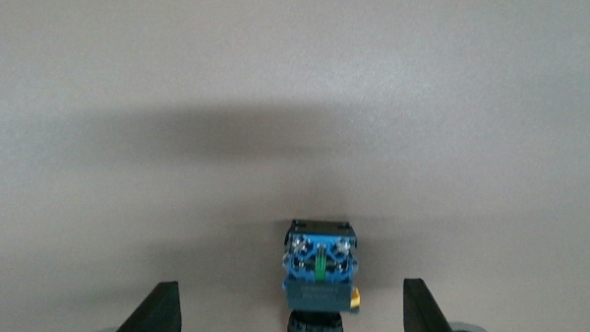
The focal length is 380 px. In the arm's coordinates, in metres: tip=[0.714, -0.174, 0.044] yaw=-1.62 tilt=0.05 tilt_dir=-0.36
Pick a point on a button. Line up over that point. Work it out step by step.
Button: pixel (318, 305)
Spot straight below the gripper: (293, 270)
Gap right in the image ≈ 0.012 m
Gap up in the image ≈ -0.017 m
Image right, in the arm's axes = (cos(yaw), sin(yaw)) = (cos(-1.62), sin(-1.62)) = (-0.049, -0.999)
Image up, in the arm's axes = (-sin(yaw), cos(yaw)) = (0.999, -0.049)
Move = gap right · image right + gap up · image up = 0.012 · (-0.049, -0.999) + (-0.017) · (0.999, -0.049) = (-0.018, -0.011) m
Target = tip + move = (0.714, -0.174) + (-0.018, -0.011) = (0.696, -0.185) m
Distance to move = √((-0.018)² + (-0.011)²) = 0.021 m
Lined up already (within 0.02 m)? 0.021 ≥ 0.02, so no
